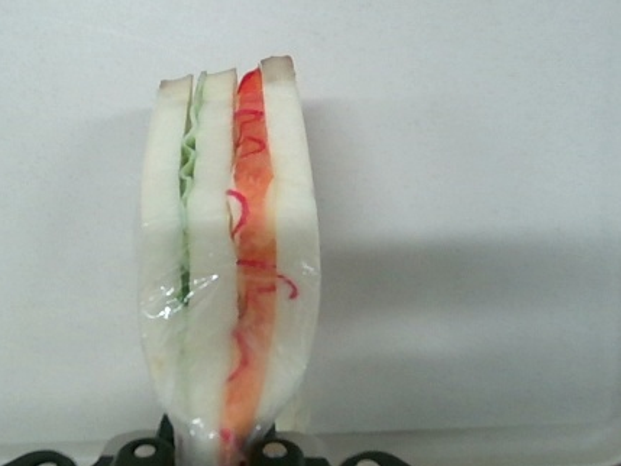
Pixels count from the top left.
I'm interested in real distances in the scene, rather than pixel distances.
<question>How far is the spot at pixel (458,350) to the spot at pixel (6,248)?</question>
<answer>21.0 cm</answer>
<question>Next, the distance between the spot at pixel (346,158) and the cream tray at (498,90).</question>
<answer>7.1 cm</answer>
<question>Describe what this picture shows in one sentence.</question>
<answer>A sandwich in clear plastic wrap, with green and orange-red fillings between slices of white bread, is seen in front of a plain whitish surface, with black gripper parts at the bottom edge.</answer>
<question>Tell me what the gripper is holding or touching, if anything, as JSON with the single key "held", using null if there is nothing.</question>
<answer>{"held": "sandwich in clear plastic wrap"}</answer>
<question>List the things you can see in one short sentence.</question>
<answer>A wrapped sandwich, black gripper parts and a plain whitish surface are in view.</answer>
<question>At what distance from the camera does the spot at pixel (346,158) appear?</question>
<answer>24.5 cm</answer>
